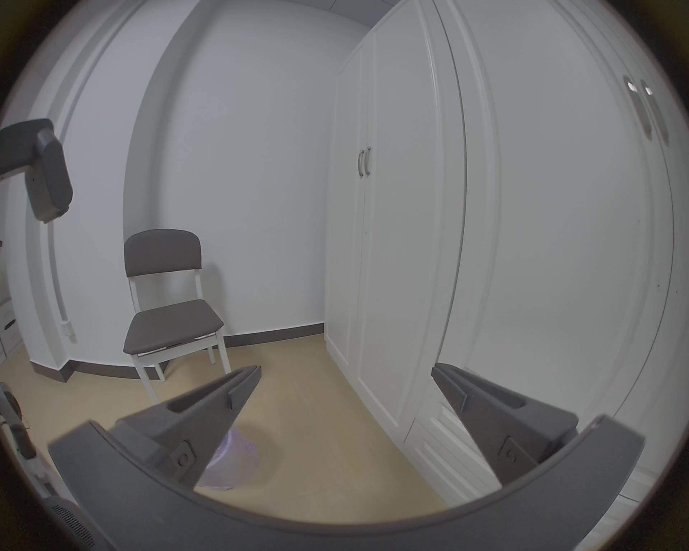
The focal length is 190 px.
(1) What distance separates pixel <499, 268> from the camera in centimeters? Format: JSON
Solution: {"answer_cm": 27.7}
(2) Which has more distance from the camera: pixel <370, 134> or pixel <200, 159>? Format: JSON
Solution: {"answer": "pixel <200, 159>"}
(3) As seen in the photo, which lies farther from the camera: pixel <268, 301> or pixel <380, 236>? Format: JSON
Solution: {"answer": "pixel <268, 301>"}
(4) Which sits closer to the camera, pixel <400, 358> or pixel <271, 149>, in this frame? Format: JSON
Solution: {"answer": "pixel <400, 358>"}
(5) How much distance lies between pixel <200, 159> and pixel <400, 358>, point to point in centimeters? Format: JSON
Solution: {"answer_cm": 138.7}
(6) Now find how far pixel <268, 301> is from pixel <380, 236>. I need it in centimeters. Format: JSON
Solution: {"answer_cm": 90.2}
